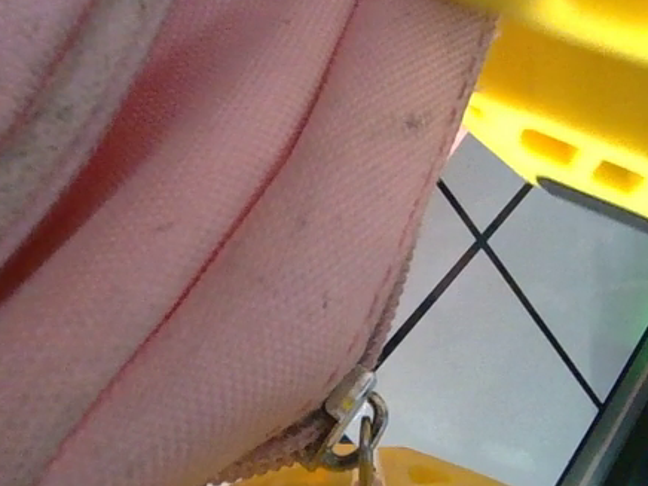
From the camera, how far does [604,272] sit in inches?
10.84

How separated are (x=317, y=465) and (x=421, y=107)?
45mm

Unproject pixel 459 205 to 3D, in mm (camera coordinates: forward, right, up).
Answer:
(241, 56, 15)

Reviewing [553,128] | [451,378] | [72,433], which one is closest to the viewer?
[72,433]

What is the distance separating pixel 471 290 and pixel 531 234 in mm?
44

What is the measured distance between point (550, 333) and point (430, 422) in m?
0.075

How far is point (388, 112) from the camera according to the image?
0.224ft

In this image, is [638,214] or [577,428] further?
[577,428]

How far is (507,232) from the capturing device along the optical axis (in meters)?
0.250

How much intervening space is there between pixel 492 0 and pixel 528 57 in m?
0.023

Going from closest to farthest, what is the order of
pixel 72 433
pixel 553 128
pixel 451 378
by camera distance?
1. pixel 72 433
2. pixel 553 128
3. pixel 451 378

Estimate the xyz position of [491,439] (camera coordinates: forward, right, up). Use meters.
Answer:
(0.228, 0.067, -0.078)

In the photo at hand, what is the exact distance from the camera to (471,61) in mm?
69

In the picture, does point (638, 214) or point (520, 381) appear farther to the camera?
point (520, 381)

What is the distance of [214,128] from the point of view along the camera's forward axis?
6.3 cm

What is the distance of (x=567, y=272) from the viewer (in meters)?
0.263

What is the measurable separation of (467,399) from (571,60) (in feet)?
0.560

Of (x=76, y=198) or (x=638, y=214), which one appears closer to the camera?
(x=76, y=198)

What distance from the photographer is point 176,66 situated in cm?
6.6

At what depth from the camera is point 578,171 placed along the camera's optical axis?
0.090 metres

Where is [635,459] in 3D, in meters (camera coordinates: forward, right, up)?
(0.253, 0.140, -0.098)

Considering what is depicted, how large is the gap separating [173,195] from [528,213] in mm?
223

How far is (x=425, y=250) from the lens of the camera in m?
0.229
